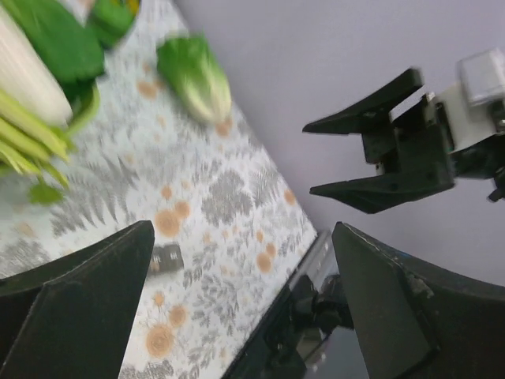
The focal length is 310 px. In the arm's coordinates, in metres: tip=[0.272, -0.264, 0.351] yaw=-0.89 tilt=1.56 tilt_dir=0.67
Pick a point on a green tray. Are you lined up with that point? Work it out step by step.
Green tray: at (87, 110)
Going straight down, the gripper lands at: (51, 343)
Offset right in the picture ≈ -0.076 m (as if seen from straight overhead; perspective puts the point's pixel right of the landing spot)
Offset up in the picture ≈ 0.243 m
Picture right, in the arm's axes = (cos(yaw), sin(yaw)) = (cos(-0.89), sin(-0.89)) = (0.629, -0.777)
Picture up, in the arm's axes = (-sin(yaw), cos(yaw)) = (0.777, 0.629)
Move = offset right · picture right + offset up · picture up = -0.076 · (0.629, -0.777) + 0.243 · (0.777, 0.629) = (0.141, 0.212) m
Target = tip + move = (0.272, -0.264) + (0.141, 0.212) = (0.413, -0.052) m
Length of the move = √(0.141² + 0.212²) = 0.255 m
Lined up (within 0.02 m)? 0.255 ≥ 0.02, so no
